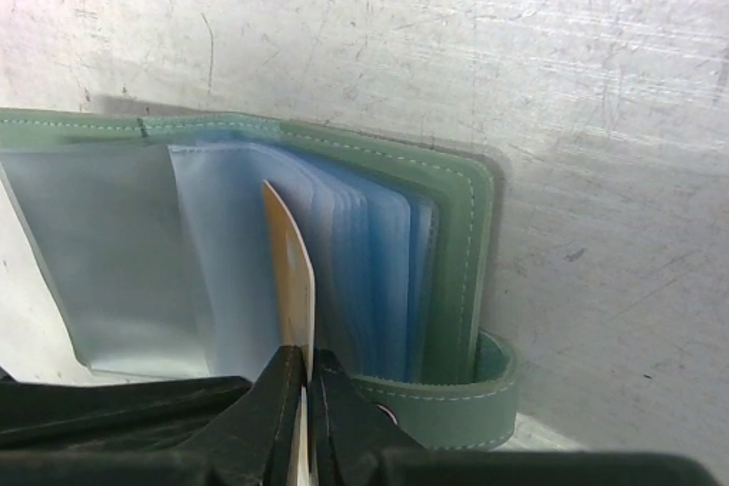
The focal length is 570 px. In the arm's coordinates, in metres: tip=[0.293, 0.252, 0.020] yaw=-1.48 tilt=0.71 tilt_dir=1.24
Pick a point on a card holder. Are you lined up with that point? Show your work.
Card holder: at (460, 405)
Going straight down, the gripper lands at: (330, 338)
Offset right in the picture ≈ 0.042 m
Offset up in the picture ≈ 0.005 m, after correcting for the viewing angle (in raw pixels, the point is below the landing spot)
Picture right, in the arm's axes = (cos(yaw), sin(yaw)) = (cos(-1.48), sin(-1.48)) = (0.091, -0.996)
Picture up, in the arm's axes = (-sin(yaw), cos(yaw)) = (0.996, 0.091)
Move = offset right * picture right + offset up * picture up = 0.042 * (0.091, -0.996) + 0.005 * (0.996, 0.091) = (0.009, -0.041) m
Target = tip + move = (0.293, 0.252) + (0.009, -0.041) = (0.302, 0.211) m
Distance to move = sqrt(0.009^2 + (-0.041)^2) = 0.042 m
Lined up (within 0.02 m)? 0.042 >= 0.02, so no
